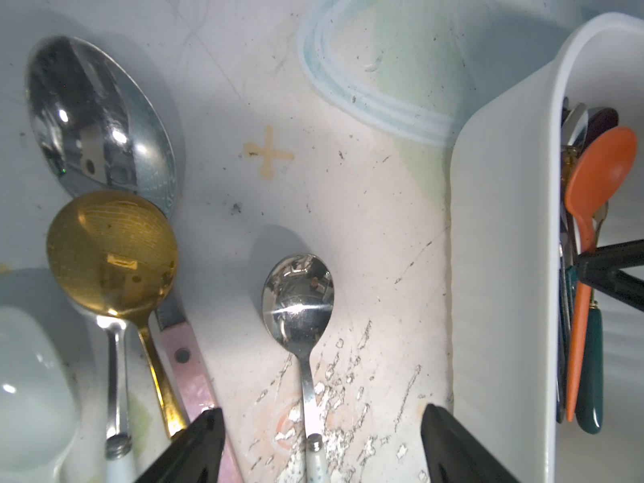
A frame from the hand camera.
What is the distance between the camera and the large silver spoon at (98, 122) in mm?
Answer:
91
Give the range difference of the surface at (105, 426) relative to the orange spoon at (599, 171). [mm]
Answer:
-30
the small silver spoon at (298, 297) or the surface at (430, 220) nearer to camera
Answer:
small silver spoon at (298, 297)
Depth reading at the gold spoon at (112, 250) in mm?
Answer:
99
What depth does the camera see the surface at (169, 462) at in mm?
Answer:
66
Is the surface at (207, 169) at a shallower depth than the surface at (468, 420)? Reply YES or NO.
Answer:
YES
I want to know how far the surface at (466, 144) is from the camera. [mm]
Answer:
150
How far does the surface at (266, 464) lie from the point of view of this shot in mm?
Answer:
136
